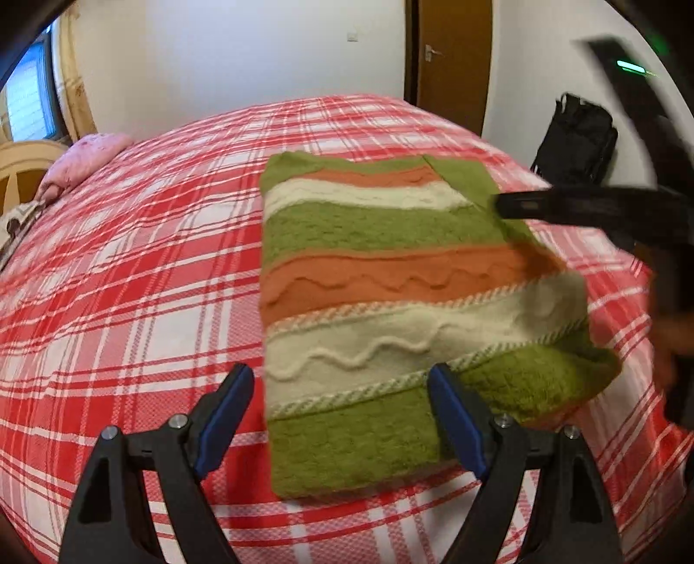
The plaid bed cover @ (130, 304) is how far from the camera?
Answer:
7.4 in
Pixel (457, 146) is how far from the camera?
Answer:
16.0 in
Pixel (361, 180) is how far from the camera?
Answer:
8.5 in
